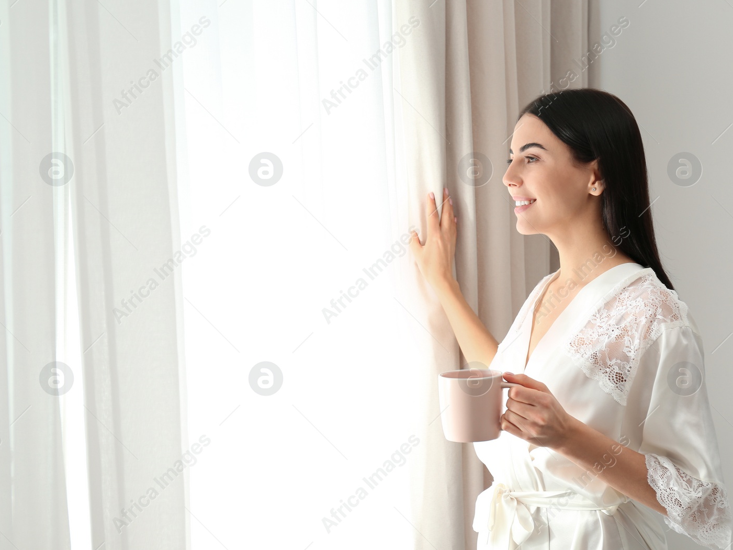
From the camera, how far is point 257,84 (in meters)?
1.09

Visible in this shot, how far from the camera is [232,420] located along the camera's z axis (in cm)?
103

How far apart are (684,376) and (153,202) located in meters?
0.89

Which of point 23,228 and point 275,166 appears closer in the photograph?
point 23,228

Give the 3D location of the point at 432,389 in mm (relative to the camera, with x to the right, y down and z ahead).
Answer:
(148, 256, 1287)

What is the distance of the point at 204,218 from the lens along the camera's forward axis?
3.35 ft

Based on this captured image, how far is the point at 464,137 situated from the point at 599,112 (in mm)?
325

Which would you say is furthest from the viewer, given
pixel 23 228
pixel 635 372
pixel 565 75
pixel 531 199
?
pixel 565 75

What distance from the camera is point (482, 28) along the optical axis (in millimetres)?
1393

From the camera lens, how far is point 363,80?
1.21 metres

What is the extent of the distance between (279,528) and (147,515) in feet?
0.95

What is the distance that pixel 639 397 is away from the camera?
99 centimetres

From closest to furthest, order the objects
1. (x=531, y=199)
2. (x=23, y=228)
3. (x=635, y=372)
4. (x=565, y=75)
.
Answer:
(x=23, y=228), (x=635, y=372), (x=531, y=199), (x=565, y=75)

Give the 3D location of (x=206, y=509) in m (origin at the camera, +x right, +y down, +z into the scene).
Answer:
(-0.28, 0.41, 1.01)

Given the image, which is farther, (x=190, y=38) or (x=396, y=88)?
(x=396, y=88)

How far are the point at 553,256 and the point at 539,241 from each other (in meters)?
0.13

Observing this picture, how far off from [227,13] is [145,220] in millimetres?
430

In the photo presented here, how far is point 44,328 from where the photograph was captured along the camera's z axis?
0.82 m

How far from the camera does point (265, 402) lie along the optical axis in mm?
1065

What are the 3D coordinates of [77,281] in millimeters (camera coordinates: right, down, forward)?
(-420, 9, 841)

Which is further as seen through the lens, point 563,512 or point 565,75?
point 565,75

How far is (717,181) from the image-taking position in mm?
1549

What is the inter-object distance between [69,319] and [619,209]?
983 mm
